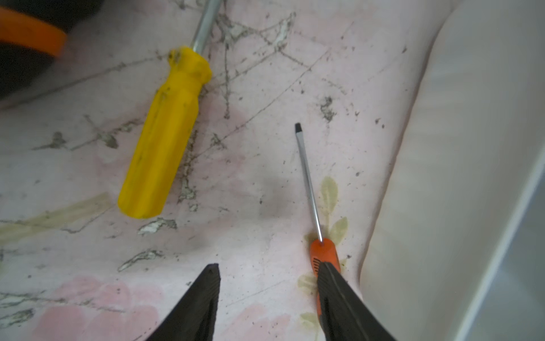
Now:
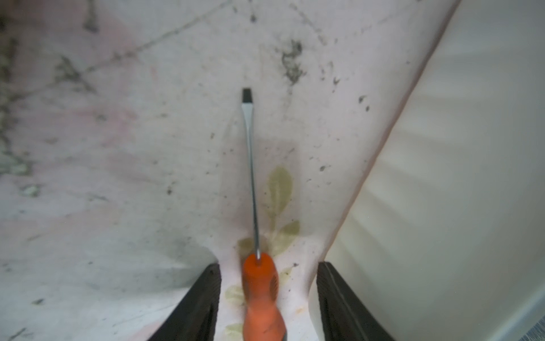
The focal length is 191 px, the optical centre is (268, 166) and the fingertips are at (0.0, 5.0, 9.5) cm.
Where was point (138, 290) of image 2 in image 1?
[242, 277]
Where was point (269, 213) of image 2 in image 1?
[323, 212]
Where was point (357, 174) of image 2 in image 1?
[384, 175]
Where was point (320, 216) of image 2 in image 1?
[361, 212]
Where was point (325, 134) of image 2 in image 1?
[355, 149]
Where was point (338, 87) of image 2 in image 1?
[359, 117]
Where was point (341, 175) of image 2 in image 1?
[372, 177]
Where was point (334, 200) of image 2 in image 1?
[370, 198]
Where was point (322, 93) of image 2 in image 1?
[348, 123]
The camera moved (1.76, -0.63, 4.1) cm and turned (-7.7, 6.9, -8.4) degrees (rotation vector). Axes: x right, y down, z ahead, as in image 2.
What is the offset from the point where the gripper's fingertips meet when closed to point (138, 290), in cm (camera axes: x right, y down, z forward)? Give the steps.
In image 1: (242, 277)
Lens distortion: small
Corrected for the turn = (242, 277) rotated by (7.7, -6.9, 8.4) degrees = (207, 241)
Disparity in x = 207 - 138 = 69 px
Pixels from centre = 207 - 268 = -61 px
Depth = (focal length × move right - pixels from centre × move ahead) / disparity = (191 × 1.76 - (-61) × 4.1) / 69 = (336.16 - (-250.1)) / 69 = 586.26 / 69 = 8.5 cm
Right of the camera ≈ -5.8 cm
Down from the camera ≈ 5.2 cm
Offset = (right, down, depth) - fingertips = (-5.8, 5.2, 8.5) - (0.0, 5.0, 9.5) = (-5.8, 0.2, -1.0) cm
Would closing now pinch that exact spot? no
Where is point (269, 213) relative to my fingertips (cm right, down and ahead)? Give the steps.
In image 1: (323, 212)
Lens distortion: small
Corrected for the turn = (323, 212) rotated by (7.7, -6.9, 8.4) degrees = (293, 190)
Disparity in x = 293 - 269 = 24 px
Pixels from centre = 293 - 268 = 25 px
Depth = (focal length × move right - pixels from centre × move ahead) / disparity = (191 × 1.76 - 25 × 4.1) / 24 = (336.16 - 102.5) / 24 = 233.66 / 24 = 9.7 cm
Right of the camera = (x - centre x) × depth / focal length = (269 - 268) × 9.7 / 191 = 0.1 cm
Down from the camera = (y - centre y) × depth / focal length = (213 - 166) × 9.7 / 191 = 2.4 cm
Offset = (right, down, depth) - fingertips = (0.1, 2.4, 9.7) - (0.0, 5.0, 9.5) = (0.1, -2.6, 0.2) cm
Would closing now pinch that exact spot? no
